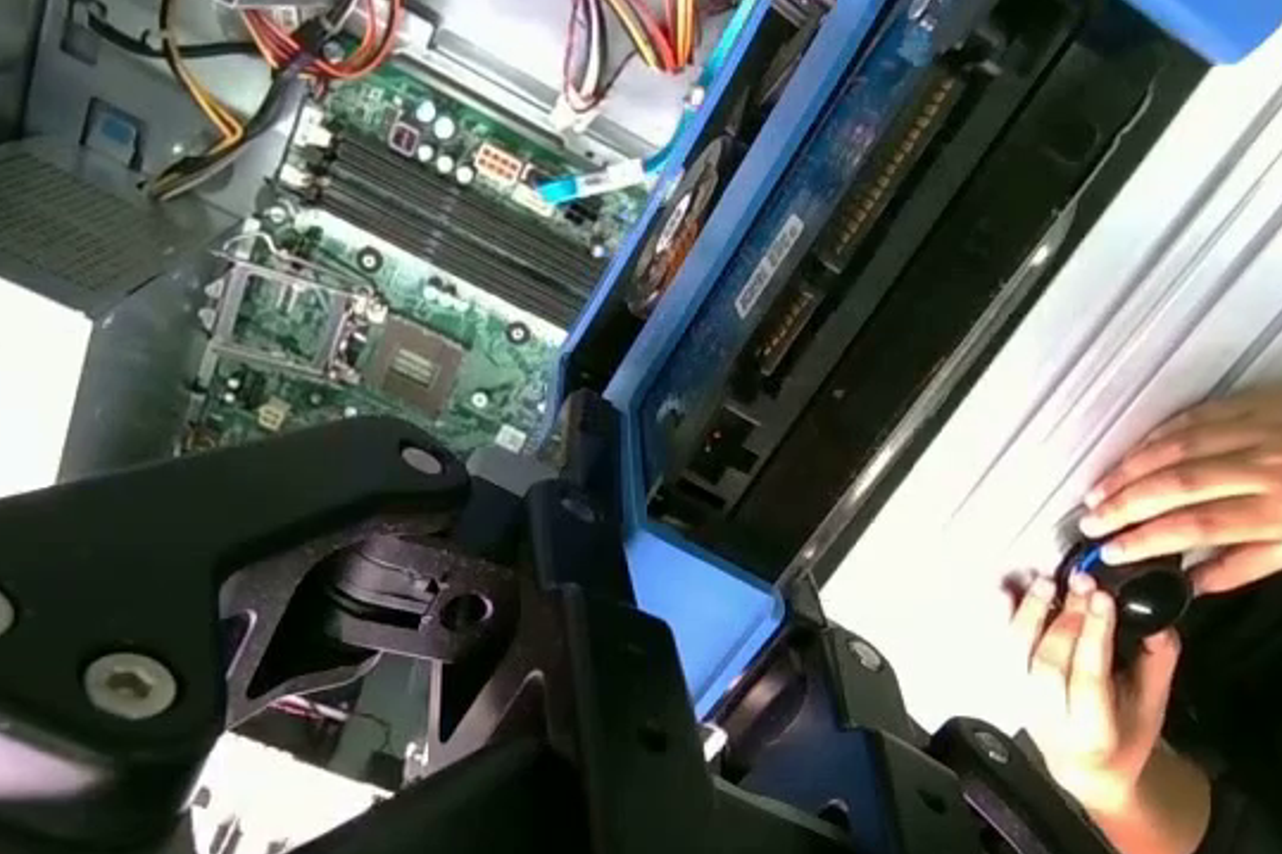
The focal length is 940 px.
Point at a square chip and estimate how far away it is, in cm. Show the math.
Position in the image: (415, 365)
Endpoints: (377, 347), (452, 383)
Size in the image = sqrt((452 - 377)^2 + (383 - 347)^2) = 83 px
Actual size: about 3.9 cm
Distance from the camera = focal length * actual size / size in the image = 940 * 3.9 / 83 = 44.2 cm
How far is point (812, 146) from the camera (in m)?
0.14
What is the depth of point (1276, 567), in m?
0.48
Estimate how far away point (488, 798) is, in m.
0.08
